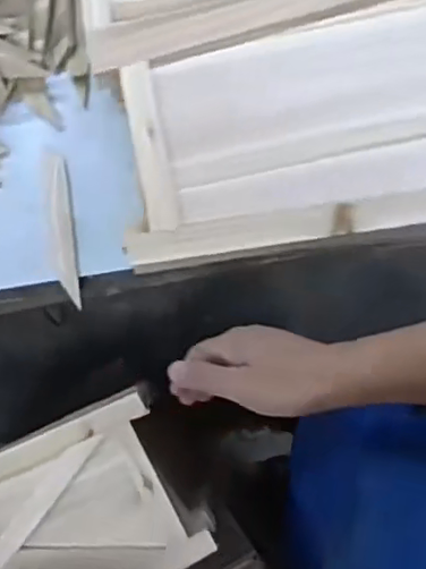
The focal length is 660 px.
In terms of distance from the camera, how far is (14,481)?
30.83 inches

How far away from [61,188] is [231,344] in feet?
1.172

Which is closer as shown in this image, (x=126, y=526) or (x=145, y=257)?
(x=145, y=257)

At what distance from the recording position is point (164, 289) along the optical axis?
1.420m

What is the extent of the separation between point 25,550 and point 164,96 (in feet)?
1.788

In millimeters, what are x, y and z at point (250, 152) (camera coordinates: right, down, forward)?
(33, -117, 598)

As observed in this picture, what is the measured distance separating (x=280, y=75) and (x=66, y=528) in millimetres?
558

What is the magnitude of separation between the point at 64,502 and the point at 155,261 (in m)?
0.359

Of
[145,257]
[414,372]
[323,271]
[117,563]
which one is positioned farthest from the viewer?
[323,271]

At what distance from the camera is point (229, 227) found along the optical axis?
593 millimetres

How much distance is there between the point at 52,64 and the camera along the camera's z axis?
0.787 meters

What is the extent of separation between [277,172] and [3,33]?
0.384 meters

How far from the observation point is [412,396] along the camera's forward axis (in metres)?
0.459

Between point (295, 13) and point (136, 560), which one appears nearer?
point (295, 13)

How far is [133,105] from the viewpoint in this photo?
23.70 inches

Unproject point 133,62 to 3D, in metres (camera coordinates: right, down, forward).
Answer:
(-0.074, -0.202, 0.610)

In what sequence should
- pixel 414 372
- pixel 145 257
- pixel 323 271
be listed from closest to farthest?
1. pixel 414 372
2. pixel 145 257
3. pixel 323 271

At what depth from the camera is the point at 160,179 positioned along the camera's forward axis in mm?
599

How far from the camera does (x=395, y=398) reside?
466 millimetres

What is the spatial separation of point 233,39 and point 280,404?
1.111 feet

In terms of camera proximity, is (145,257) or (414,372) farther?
(145,257)

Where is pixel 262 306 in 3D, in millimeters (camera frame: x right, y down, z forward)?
(94, 44, 1295)

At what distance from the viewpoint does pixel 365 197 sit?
1.904 feet
